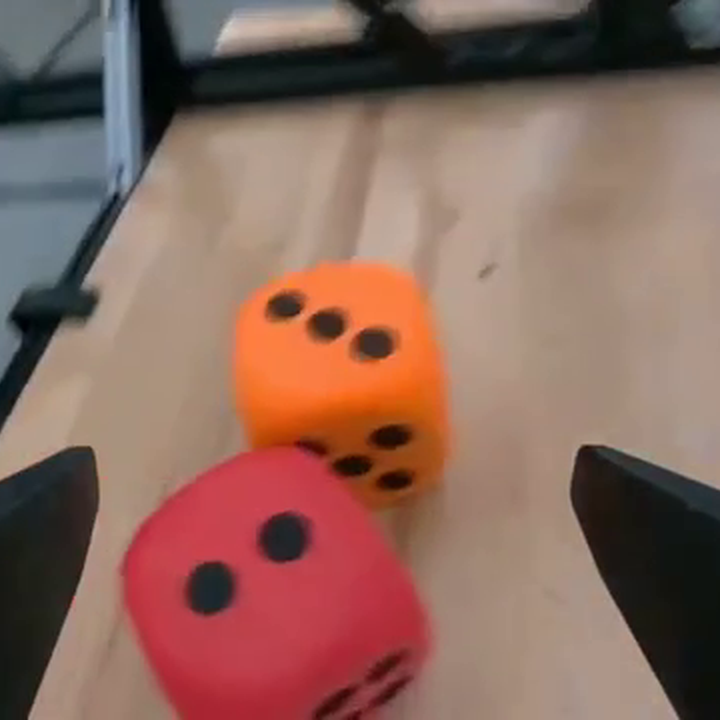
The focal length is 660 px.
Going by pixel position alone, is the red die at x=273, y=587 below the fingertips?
Yes
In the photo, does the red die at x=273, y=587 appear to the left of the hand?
Yes
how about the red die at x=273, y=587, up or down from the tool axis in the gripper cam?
Down
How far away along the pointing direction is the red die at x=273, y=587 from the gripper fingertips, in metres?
0.059 m
